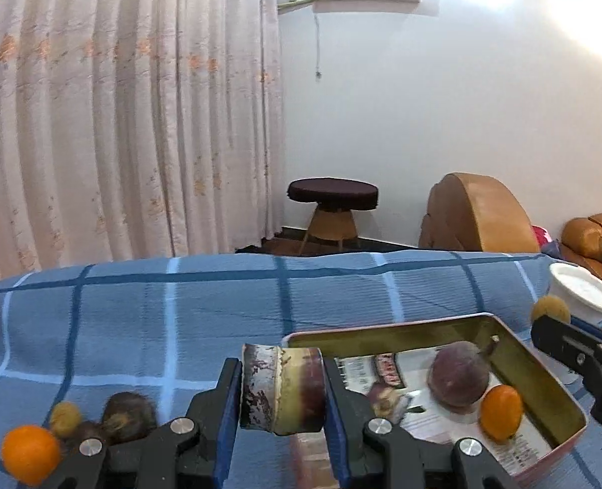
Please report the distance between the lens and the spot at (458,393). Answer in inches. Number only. 7.1
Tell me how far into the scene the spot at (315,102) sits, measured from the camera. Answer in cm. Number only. 231.7
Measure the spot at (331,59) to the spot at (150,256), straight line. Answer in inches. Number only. 78.5
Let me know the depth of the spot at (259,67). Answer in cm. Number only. 194.1
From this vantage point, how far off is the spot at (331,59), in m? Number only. 2.148
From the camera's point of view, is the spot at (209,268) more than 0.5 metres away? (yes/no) No
